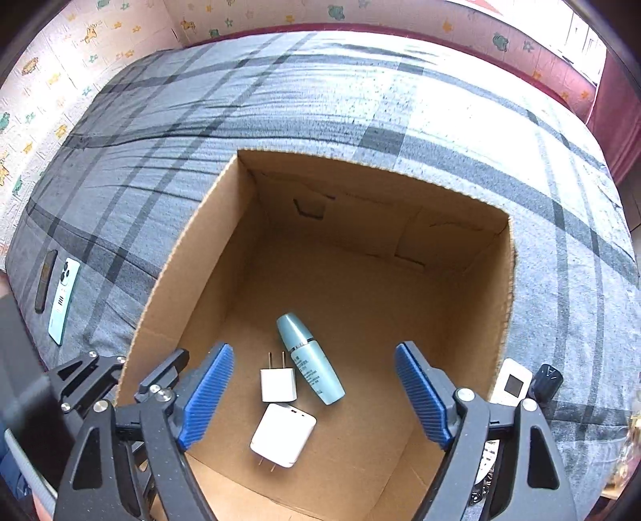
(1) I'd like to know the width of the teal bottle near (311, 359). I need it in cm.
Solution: 2.8
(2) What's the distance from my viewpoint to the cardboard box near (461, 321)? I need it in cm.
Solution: 17.8
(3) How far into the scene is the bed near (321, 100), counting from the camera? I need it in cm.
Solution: 34.7
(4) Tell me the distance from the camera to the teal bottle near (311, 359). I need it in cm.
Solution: 19.5
